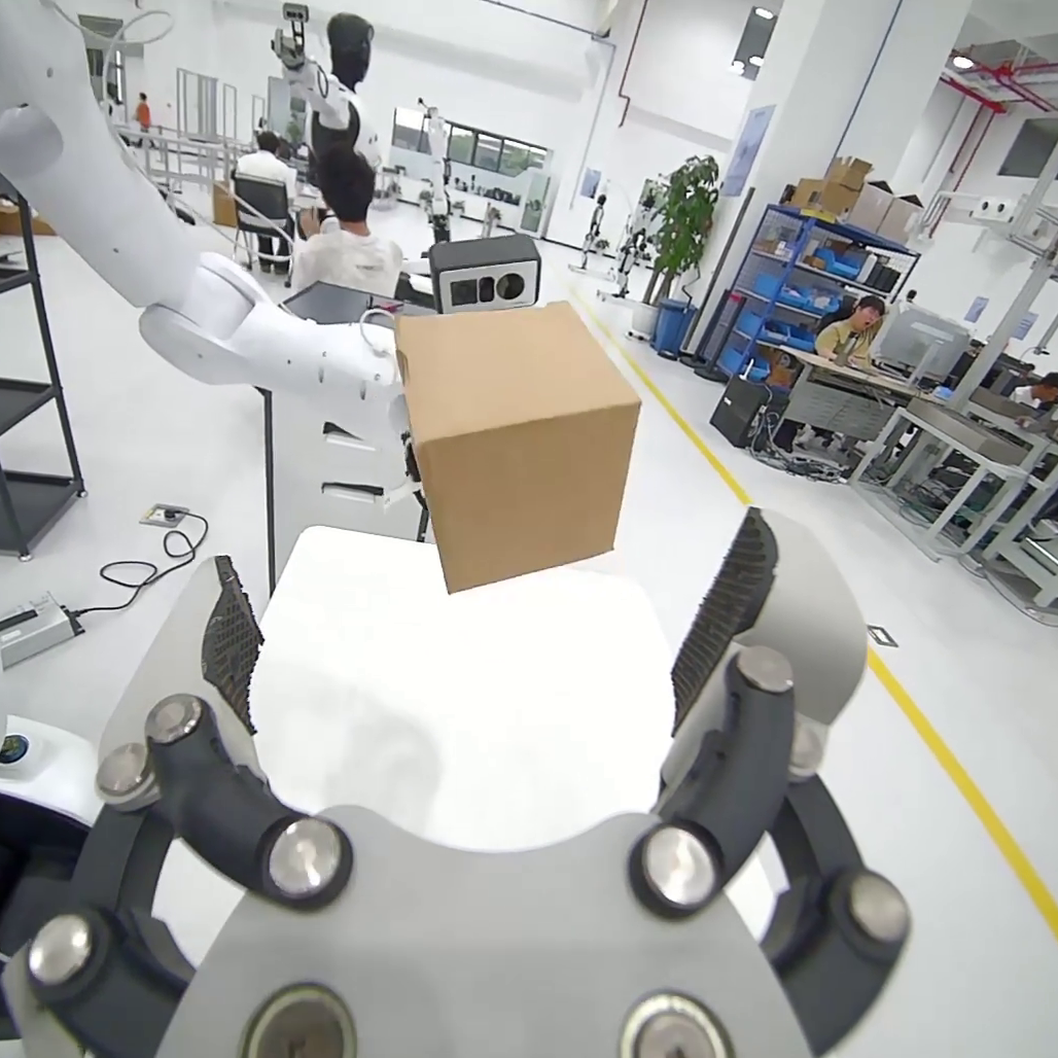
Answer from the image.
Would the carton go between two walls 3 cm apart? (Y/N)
N
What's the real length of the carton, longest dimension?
around 12 cm
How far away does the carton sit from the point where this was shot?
around 18 cm
